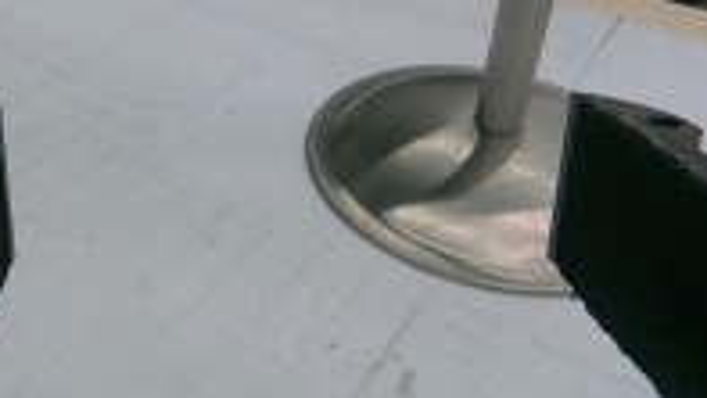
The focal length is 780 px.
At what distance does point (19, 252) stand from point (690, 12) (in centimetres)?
38.8

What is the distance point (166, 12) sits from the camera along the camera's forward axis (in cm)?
41.0

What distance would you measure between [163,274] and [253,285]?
1.21 inches

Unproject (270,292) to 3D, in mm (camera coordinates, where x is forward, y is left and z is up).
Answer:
(263, 28, -31)

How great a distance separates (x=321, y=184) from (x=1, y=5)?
0.749ft

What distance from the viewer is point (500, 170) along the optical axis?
1.035ft

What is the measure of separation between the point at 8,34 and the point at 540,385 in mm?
299

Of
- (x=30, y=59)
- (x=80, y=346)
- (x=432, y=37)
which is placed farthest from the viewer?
(x=432, y=37)

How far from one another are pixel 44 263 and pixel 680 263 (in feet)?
0.722

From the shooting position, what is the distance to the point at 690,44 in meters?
0.436

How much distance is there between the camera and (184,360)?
236mm

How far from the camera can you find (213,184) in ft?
0.992

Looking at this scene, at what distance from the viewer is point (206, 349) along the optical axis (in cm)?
24.1

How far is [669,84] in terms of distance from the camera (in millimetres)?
400

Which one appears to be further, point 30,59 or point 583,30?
point 583,30

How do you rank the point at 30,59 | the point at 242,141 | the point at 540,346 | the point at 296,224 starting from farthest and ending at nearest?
the point at 30,59, the point at 242,141, the point at 296,224, the point at 540,346

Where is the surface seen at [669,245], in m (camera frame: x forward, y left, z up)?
(0.089, -0.032, -0.004)

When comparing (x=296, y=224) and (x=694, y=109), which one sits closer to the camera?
(x=296, y=224)

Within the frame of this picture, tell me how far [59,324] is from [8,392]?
1.09 inches

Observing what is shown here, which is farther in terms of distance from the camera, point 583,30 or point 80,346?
point 583,30

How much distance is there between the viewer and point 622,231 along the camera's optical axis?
97 millimetres

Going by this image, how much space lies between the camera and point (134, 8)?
0.412 metres

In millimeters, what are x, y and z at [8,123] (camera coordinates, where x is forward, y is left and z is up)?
(317, 149, 32)
